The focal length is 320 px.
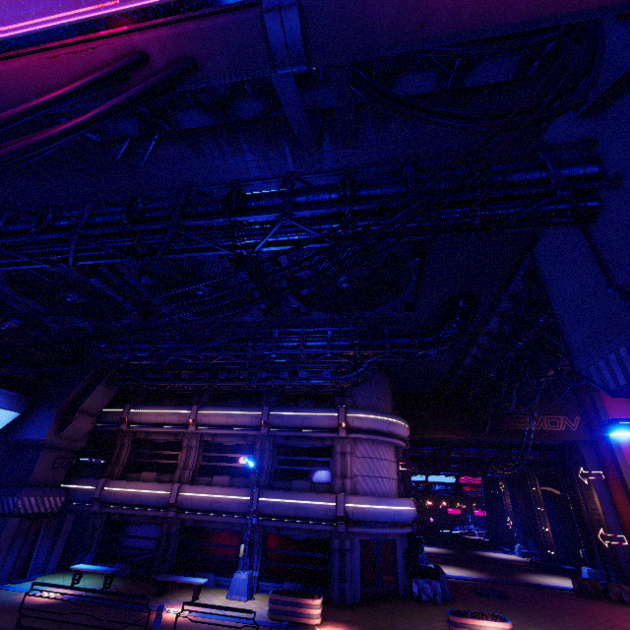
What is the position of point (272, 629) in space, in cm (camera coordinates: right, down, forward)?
(-166, 1216, 1218)

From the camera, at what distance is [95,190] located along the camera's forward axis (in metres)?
10.1

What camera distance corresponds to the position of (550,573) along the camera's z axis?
26078mm

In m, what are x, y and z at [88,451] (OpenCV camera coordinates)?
(-15.89, 9.55, 22.06)

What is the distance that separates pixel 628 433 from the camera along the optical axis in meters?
3.17

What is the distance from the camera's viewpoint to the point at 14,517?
1593 cm

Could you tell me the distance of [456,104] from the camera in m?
7.34

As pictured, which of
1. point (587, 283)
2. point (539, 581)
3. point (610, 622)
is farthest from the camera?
point (539, 581)

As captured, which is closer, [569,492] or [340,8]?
[340,8]

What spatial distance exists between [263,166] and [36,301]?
44.0 ft

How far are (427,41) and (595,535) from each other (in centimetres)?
3333

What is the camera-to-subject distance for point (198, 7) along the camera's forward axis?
292 cm

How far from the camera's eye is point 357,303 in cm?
1381

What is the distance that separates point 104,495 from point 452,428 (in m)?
24.9

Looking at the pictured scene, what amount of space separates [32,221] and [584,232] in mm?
12601

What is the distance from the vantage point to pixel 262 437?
20031mm

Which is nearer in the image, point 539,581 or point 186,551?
point 186,551

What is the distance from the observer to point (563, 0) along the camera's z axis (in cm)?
263

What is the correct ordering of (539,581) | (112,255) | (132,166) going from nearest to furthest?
(132,166), (112,255), (539,581)

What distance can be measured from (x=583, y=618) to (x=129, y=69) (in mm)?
26285

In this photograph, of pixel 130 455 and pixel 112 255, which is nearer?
pixel 112 255

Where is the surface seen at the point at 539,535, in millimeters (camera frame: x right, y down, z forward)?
(22817, 22317, 31953)

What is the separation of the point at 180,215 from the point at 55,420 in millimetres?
18945
